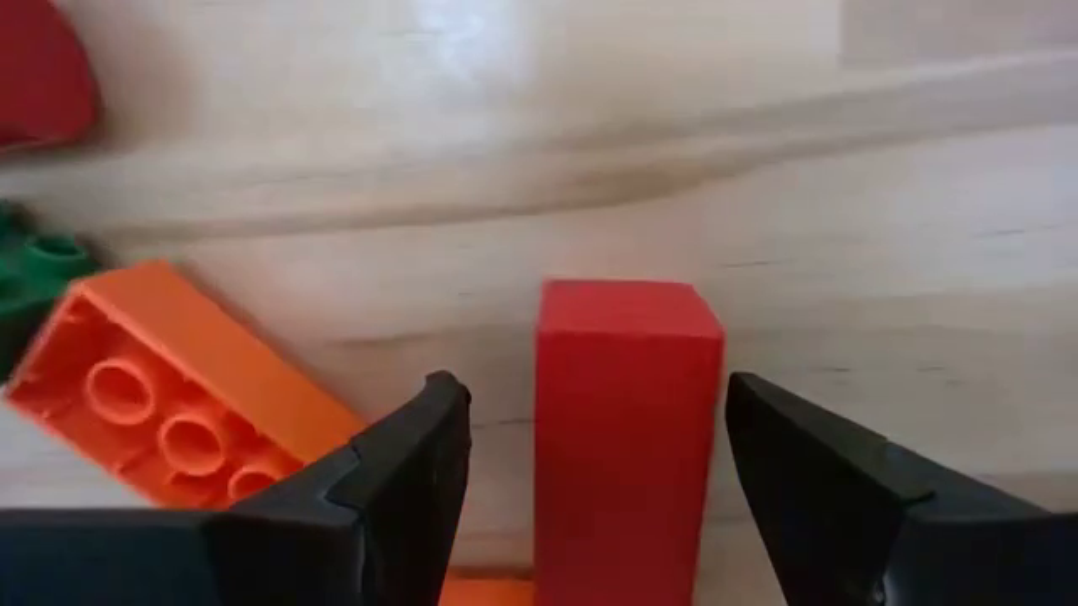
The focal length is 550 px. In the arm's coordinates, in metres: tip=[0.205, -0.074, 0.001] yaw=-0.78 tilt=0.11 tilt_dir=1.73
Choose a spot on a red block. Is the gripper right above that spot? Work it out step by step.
Red block: pixel (627, 421)
Going straight down, the gripper lands at: (600, 401)
Offset right in the image ≈ 0.004 m
Offset up in the image ≈ 0.006 m, after correcting for the viewing angle (in raw pixels, the point is below the landing spot)
Image right, in the arm's axes = (cos(yaw), sin(yaw)) = (cos(-0.78), sin(-0.78)) = (0.711, -0.703)
Image up, in the arm's axes = (-sin(yaw), cos(yaw)) = (0.703, 0.711)
Move = offset right × image right + offset up × image up = 0.004 × (0.711, -0.703) + 0.006 × (0.703, 0.711) = (0.007, 0.001) m
Goal = tip + move = (0.205, -0.074) + (0.007, 0.001) = (0.212, -0.073) m
Distance to move = √(0.007² + 0.001²) = 0.007 m
Lined up (within 0.02 m)? 0.007 < 0.02, so yes
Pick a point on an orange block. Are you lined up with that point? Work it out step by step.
Orange block: pixel (169, 396)
Going straight down, the gripper lands at: (600, 401)
Offset right in the image ≈ -0.081 m
Offset up in the image ≈ 0.003 m
Image right, in the arm's axes = (cos(yaw), sin(yaw)) = (cos(-0.78), sin(-0.78)) = (0.711, -0.703)
Image up, in the arm's axes = (-sin(yaw), cos(yaw)) = (0.703, 0.711)
Move = offset right × image right + offset up × image up = -0.081 × (0.711, -0.703) + 0.003 × (0.703, 0.711) = (-0.055, 0.059) m
Goal = tip + move = (0.205, -0.074) + (-0.055, 0.059) = (0.150, -0.015) m
Distance to move = √((-0.055)² + 0.059²) = 0.081 m
Lined up (within 0.02 m)? 0.081 ≥ 0.02, so no
